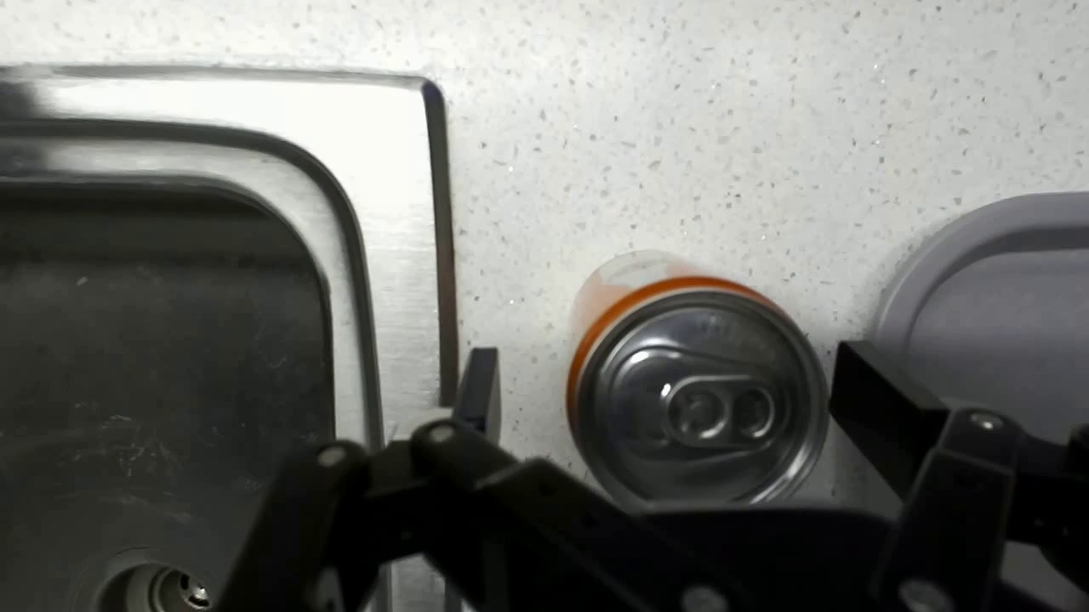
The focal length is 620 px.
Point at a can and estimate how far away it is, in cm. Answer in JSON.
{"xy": [698, 388], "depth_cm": 13.2}
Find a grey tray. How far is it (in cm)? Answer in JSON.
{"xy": [981, 325], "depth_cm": 22.8}
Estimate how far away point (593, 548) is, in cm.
7.8
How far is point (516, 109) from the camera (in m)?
0.226
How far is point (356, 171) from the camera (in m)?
0.229
